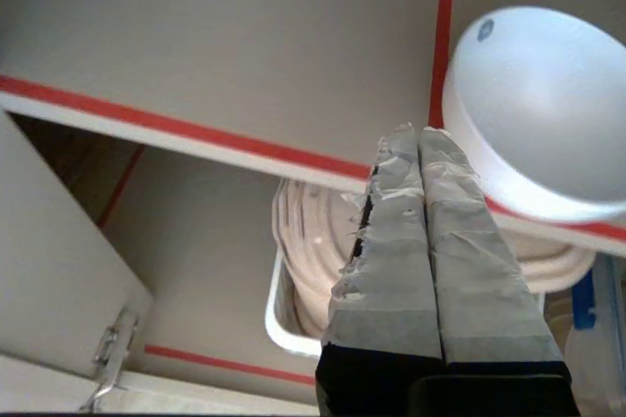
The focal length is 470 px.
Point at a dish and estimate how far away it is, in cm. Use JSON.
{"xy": [558, 116], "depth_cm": 26.2}
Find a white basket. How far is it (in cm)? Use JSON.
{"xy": [277, 317], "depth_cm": 41.5}
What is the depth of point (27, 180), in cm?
26.9
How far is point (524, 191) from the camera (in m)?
0.208
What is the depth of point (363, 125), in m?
0.266
